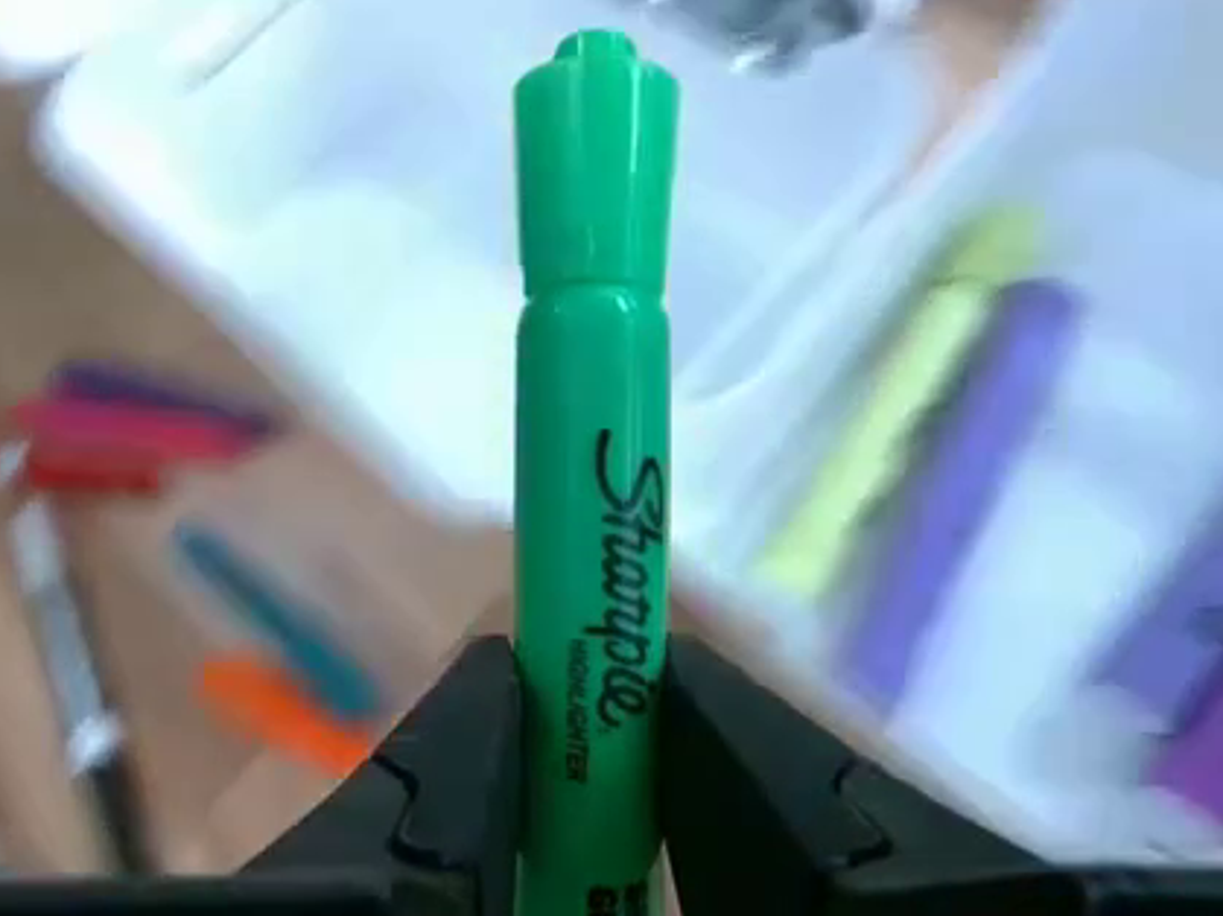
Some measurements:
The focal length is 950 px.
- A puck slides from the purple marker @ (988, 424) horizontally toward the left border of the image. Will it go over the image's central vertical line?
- Yes.
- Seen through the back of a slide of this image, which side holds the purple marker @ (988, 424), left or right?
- Left.
